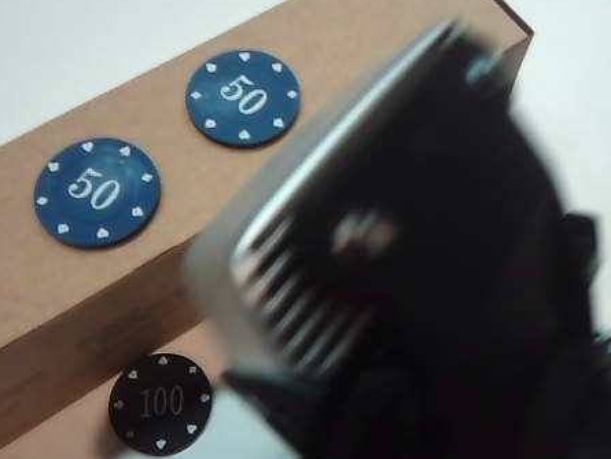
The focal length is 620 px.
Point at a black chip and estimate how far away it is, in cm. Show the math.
Pixel: (161, 397)
Opposite edges: (137, 450), (183, 358)
Span in the image = sqrt((183 - 137)^2 + (450 - 358)^2) = 103 px
True span: about 3.8 cm
Depth = focal length * true span / span in the image = 620 * 3.8 / 103 = 22.9 cm
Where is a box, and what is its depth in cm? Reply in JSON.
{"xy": [26, 319], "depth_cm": 18.7}
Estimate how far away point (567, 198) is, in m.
0.287
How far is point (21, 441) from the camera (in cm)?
23.9
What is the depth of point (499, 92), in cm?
10.1
